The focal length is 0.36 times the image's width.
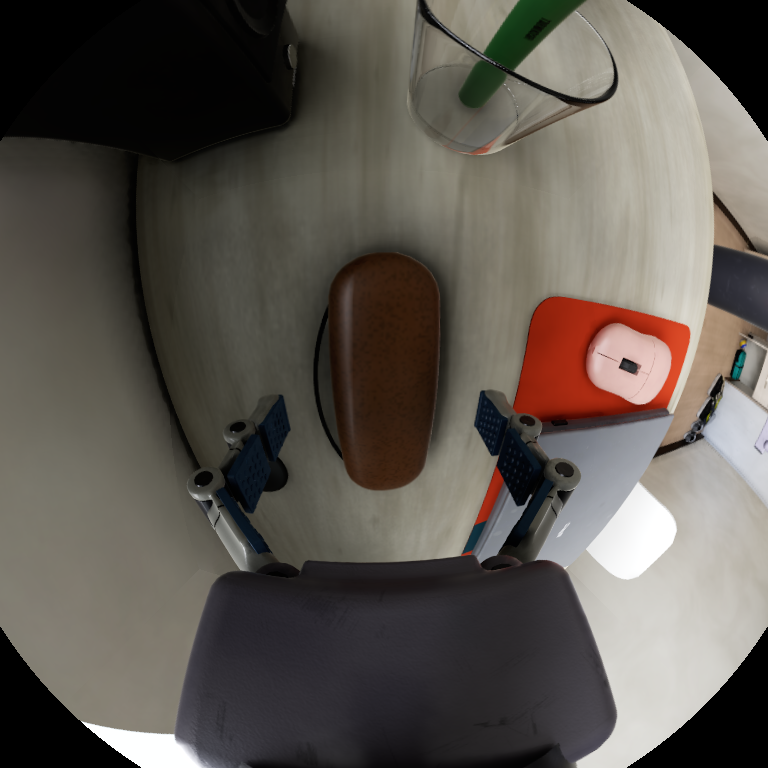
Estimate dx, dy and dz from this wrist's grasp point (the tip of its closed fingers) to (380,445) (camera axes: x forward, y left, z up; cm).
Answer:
(1.9, 0.1, -2.1)

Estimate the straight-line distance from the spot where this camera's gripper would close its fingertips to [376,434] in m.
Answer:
0.021

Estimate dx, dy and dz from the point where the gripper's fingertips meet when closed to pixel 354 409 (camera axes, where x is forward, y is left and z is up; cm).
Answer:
(0.7, 1.5, 0.1)

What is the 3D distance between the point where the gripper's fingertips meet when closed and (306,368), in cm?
6.9

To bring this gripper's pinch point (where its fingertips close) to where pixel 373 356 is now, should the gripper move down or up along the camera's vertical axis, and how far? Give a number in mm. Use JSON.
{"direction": "up", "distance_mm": 28}

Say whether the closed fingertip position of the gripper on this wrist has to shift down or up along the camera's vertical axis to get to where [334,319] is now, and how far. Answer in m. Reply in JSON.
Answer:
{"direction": "up", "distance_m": 0.046}

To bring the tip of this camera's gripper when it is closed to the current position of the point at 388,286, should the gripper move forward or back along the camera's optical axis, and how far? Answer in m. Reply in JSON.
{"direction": "back", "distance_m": 0.020}

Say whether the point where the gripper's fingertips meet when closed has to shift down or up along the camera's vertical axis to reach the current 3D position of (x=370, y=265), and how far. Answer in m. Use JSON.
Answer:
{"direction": "up", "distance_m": 0.069}

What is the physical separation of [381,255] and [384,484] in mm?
142

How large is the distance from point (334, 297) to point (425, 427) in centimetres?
9.1

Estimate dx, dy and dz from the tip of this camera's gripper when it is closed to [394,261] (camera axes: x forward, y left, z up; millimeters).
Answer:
(-21, -6, 72)

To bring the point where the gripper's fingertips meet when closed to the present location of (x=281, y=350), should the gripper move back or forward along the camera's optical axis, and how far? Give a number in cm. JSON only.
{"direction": "forward", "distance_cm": 3.2}

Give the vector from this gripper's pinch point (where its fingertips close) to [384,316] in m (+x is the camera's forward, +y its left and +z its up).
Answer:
(-0.015, -0.001, 0.046)

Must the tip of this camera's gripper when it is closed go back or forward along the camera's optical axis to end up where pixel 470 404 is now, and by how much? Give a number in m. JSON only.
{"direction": "forward", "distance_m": 0.055}

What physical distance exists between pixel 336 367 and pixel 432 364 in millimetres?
50

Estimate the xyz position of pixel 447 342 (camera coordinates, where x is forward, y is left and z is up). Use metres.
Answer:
(0.172, -0.041, 0.027)

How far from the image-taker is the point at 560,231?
0.446 feet

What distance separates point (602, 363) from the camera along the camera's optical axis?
0.157 m

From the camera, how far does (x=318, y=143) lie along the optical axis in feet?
0.368

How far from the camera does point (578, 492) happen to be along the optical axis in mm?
221
